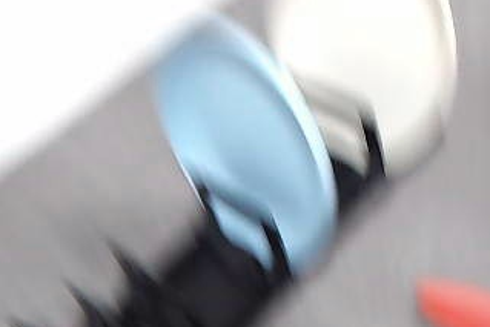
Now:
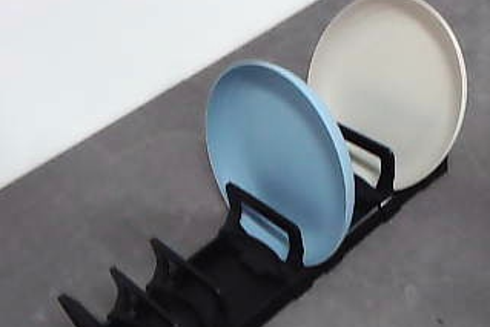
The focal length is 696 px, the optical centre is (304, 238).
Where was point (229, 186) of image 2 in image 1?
[195, 172]
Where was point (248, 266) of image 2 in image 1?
[225, 263]
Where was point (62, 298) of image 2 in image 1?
[16, 324]
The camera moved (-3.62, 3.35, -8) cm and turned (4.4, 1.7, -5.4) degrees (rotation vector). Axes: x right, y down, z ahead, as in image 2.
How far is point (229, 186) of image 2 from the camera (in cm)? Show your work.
Match in image 1: (195, 172)
Lens distortion: small
With the camera's turn undone = (195, 172) rotated by (-4.4, -1.7, 5.4) degrees = (179, 214)
Parallax in x = 179 - 229 = -50 px
Pixels from centre = 179 - 304 = -125 px
Depth = (focal length * move right - pixels from centre * move ahead) / parallax = (696 * (-3.62) - (-125) * (-8)) / (-50) = (-2519.52 - 1000) / (-50) = -3519.52 / (-50) = 70.4 cm
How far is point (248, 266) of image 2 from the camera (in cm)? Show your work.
Match in image 1: (225, 263)
Lens distortion: small
With the camera's turn undone = (225, 263) rotated by (-4.4, -1.7, 5.4) degrees = (199, 308)
Parallax in x = 199 - 248 = -49 px
Pixels from centre = 199 - 304 = -105 px
Depth = (focal length * move right - pixels from centre * move ahead) / parallax = (696 * (-3.62) - (-105) * (-8)) / (-49) = (-2519.52 - 840) / (-49) = -3359.52 / (-49) = 68.6 cm
